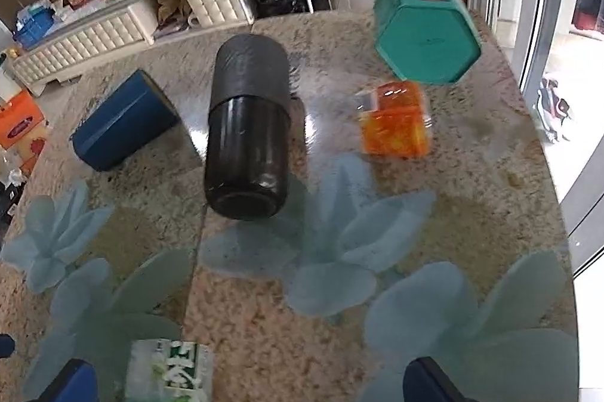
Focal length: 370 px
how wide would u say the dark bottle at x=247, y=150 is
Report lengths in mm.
67 millimeters

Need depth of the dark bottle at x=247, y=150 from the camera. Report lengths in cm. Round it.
27 centimeters

